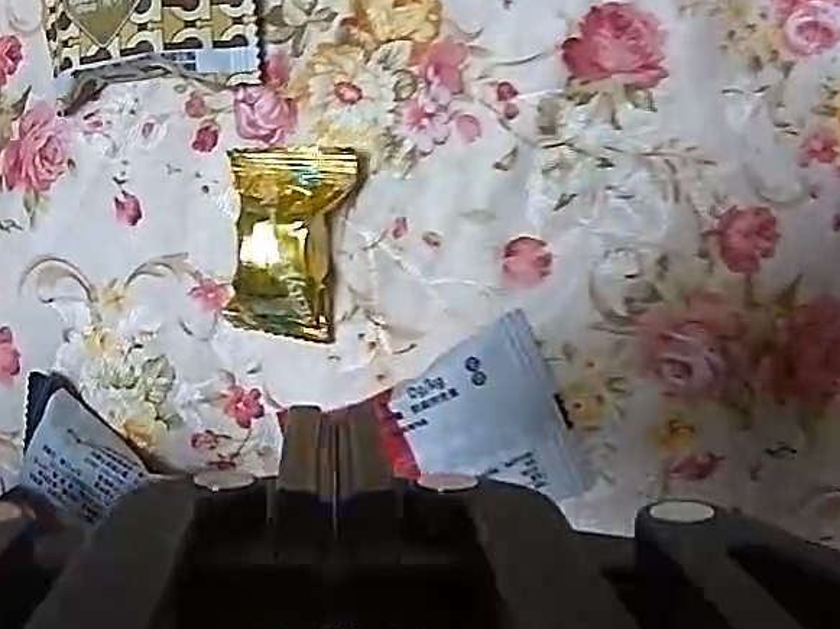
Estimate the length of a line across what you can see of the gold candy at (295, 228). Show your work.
Real span: about 5.0 cm
Endpoints: (295, 149), (295, 337)
Apparent span = 337 - 149 = 188 px
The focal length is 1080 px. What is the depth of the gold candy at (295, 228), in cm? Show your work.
Depth = focal length * real span / apparent span = 1080 * 5.0 / 188 = 28.7 cm
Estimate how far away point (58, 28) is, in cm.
29.8
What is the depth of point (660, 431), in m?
0.251
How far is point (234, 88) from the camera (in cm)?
29.6
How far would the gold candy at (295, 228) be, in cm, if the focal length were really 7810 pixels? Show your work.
Depth = focal length * real span / apparent span = 7810 * 5.0 / 188 = 207.7 cm
